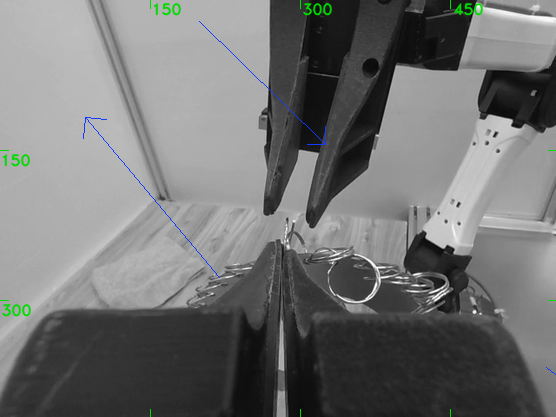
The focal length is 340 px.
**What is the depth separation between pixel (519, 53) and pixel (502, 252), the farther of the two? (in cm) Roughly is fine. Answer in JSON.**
{"estimate_cm": 33}

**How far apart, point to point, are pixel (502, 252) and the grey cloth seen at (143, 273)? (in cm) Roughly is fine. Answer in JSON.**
{"estimate_cm": 75}

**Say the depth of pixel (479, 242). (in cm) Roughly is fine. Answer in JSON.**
{"estimate_cm": 72}

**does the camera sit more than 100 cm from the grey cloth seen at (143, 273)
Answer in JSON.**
{"estimate": false}

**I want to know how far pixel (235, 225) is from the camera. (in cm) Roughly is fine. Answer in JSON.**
{"estimate_cm": 87}

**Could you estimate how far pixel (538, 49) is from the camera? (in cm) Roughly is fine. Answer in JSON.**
{"estimate_cm": 37}

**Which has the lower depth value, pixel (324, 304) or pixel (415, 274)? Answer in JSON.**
{"estimate": "pixel (324, 304)"}

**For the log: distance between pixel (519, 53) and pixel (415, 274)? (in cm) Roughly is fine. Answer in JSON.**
{"estimate_cm": 32}

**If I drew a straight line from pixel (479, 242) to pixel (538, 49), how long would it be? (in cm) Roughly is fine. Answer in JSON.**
{"estimate_cm": 45}

